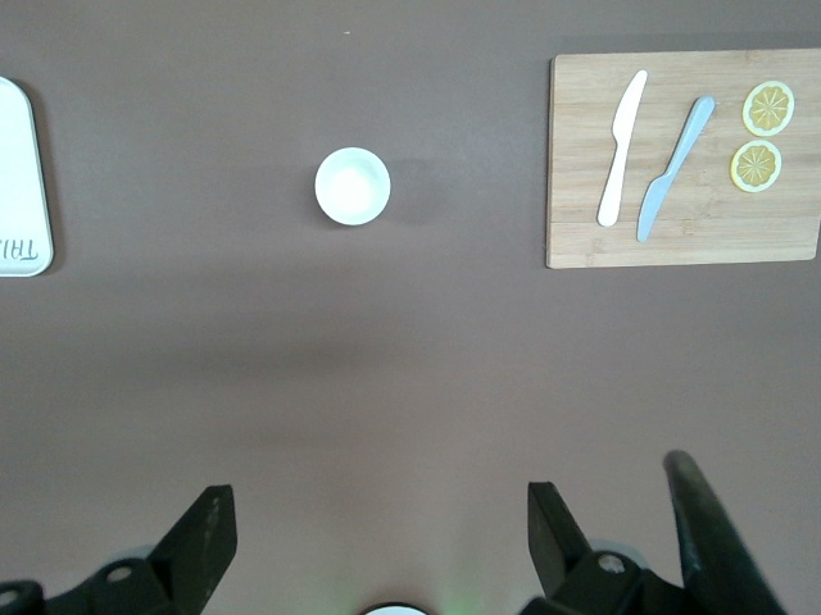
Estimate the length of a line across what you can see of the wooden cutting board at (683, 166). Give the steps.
Real size ≈ 24.1 cm
Edges: (681, 53), (686, 263)
Apparent size = √((686 - 681)² + (263 - 53)²) = 210 px
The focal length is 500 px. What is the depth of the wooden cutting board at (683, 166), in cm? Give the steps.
Depth = focal length × real size / apparent size = 500 × 24.1 / 210 = 57.4 cm
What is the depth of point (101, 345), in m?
0.614
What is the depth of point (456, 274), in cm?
60.8
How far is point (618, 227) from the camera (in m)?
0.594
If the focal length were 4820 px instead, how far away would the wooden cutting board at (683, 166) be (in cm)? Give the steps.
Depth = focal length × real size / apparent size = 4820 × 24.1 / 210 = 553.2 cm
